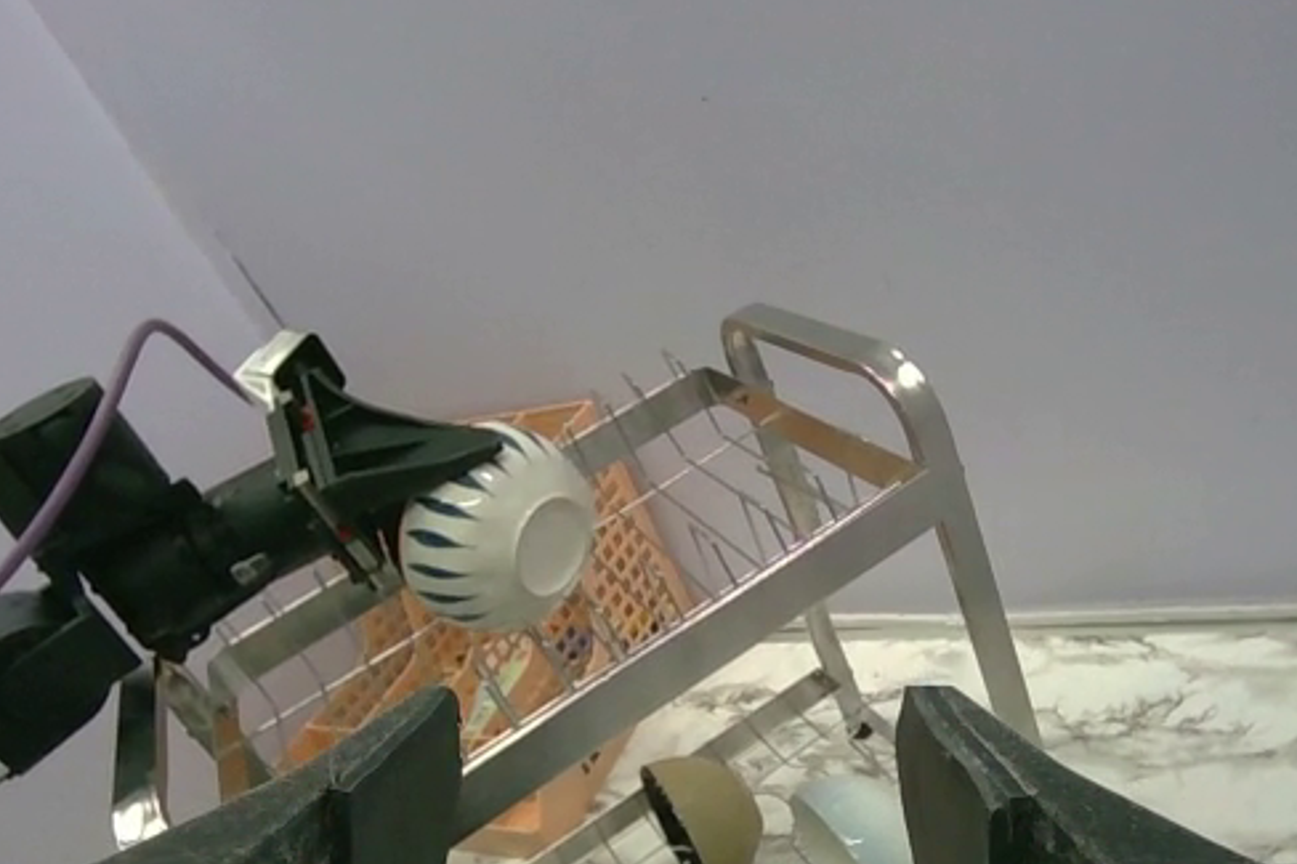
**Question:** Is the white bowl at (495, 548)'s width under 6 centimeters?
A) Yes
B) No
**Answer:** B) No

**Question:** What's the distance from my viewpoint to the white bowl at (495, 548)?
A) 49 centimeters
B) 93 centimeters
**Answer:** A) 49 centimeters

